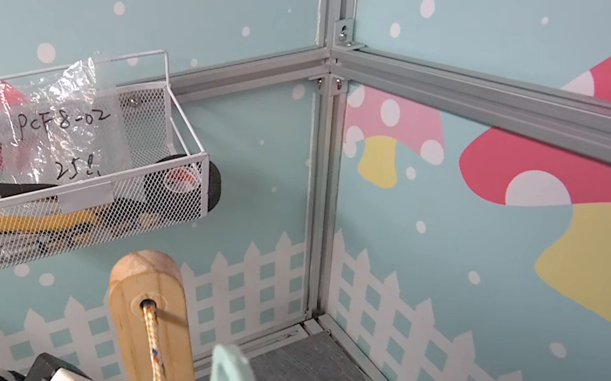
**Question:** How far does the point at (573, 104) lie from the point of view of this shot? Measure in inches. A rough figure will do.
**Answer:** 16 in

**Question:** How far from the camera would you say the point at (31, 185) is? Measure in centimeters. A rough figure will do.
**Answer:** 34 cm

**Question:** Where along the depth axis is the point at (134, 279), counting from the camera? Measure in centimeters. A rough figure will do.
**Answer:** 14 cm

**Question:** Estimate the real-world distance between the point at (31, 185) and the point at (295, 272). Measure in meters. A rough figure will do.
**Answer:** 0.52 m

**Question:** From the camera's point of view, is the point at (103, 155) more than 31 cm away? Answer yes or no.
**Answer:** Yes

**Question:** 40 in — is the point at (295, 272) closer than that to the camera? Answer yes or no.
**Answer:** Yes

